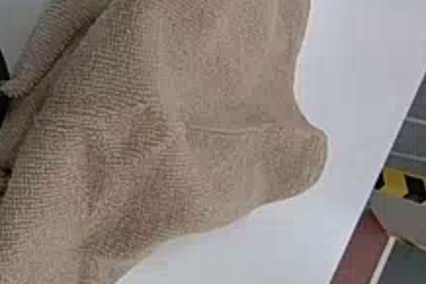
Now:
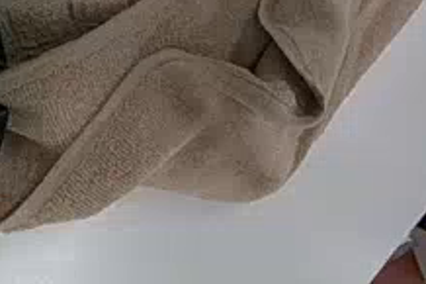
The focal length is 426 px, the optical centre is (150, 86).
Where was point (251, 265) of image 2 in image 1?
out of view
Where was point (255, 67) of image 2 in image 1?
moved
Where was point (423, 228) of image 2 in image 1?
[374, 187]
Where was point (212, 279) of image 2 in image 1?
out of view
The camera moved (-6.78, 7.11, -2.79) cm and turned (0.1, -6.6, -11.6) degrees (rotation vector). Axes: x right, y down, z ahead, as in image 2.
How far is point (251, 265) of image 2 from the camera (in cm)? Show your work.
Match in image 1: out of view, so can't triangulate
Depth ≈ 34.4 cm
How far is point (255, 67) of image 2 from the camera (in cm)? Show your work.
Match in image 1: it moved, so can't triangulate
Depth ≈ 26.6 cm
